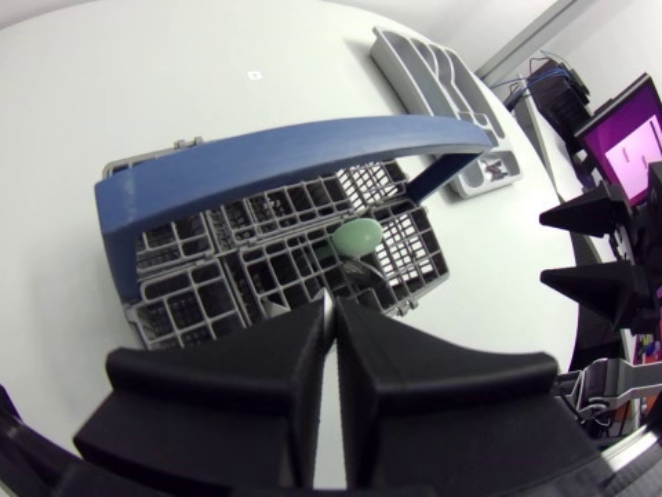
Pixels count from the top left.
<question>The surface at x=91, y=238 closer than the surface at x=155, y=60?</question>
<answer>Yes.</answer>
<question>Let me know the depth of the surface at x=450, y=320. Round it.</question>
<answer>39 cm.</answer>
<question>Camera distance of the surface at x=152, y=267? Round it.</question>
<answer>14 cm.</answer>
